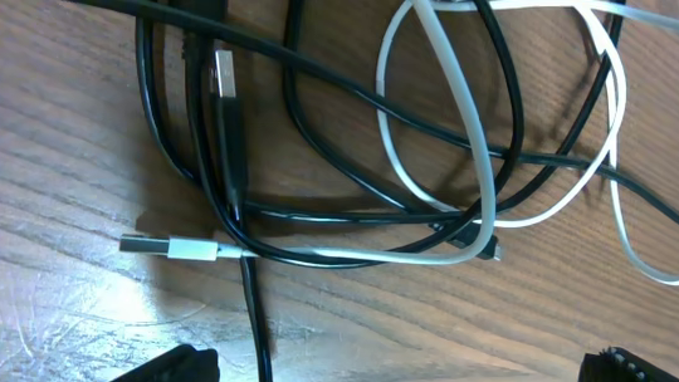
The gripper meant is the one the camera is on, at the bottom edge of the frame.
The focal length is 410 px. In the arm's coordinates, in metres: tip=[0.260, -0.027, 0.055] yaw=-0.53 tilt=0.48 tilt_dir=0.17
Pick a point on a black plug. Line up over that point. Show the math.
Black plug: at (223, 76)
Spot straight below the gripper: (335, 289)
Gap right in the image ≈ -0.036 m
Gap up in the image ≈ 0.074 m
Image right, in the arm's axes = (cos(yaw), sin(yaw)) = (cos(-0.53), sin(-0.53)) = (0.863, -0.506)
Image up, in the arm's axes = (-sin(yaw), cos(yaw)) = (0.506, 0.863)
Move = gap right · image right + gap up · image up = -0.036 · (0.863, -0.506) + 0.074 · (0.506, 0.863) = (0.006, 0.082) m
New position = tip + move = (0.260, -0.027) + (0.006, 0.082) = (0.266, 0.055) m
Length of the move = √(0.006² + 0.082²) = 0.082 m
Already lined up (within 0.02 m)? 0.082 ≥ 0.02, so no
